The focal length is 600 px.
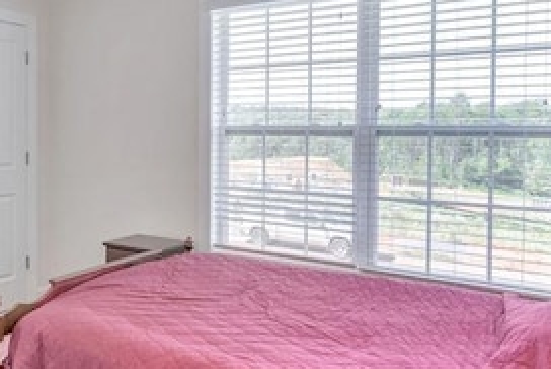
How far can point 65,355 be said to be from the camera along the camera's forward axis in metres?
1.96

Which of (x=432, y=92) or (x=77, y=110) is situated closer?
(x=432, y=92)

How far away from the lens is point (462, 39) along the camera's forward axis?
123 inches

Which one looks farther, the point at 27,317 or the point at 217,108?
the point at 217,108

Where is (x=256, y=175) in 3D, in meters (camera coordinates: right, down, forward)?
(-0.14, -0.06, 3.70)

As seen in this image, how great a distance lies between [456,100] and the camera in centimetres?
315

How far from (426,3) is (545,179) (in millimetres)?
978

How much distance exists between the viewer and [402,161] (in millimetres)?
3308

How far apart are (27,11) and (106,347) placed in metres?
3.10

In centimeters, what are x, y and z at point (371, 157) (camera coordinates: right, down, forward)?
(47, -15, 337)

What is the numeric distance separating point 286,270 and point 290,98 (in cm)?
107

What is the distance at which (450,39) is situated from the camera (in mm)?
3154

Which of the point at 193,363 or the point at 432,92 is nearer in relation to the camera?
the point at 193,363

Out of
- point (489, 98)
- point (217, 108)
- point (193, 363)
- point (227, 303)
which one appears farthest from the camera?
point (217, 108)

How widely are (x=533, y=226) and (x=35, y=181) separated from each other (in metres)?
3.13

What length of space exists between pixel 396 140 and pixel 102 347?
1.95m

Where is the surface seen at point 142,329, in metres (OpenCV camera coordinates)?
(-0.45, 0.49, 2.02)

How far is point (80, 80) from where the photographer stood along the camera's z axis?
420cm

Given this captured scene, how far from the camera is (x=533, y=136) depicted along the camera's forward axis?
305 centimetres

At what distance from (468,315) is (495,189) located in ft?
2.92

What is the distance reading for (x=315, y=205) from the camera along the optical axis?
3531 mm

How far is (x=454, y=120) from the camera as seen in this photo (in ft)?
10.4

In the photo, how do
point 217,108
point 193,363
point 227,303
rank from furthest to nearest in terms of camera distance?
point 217,108
point 227,303
point 193,363
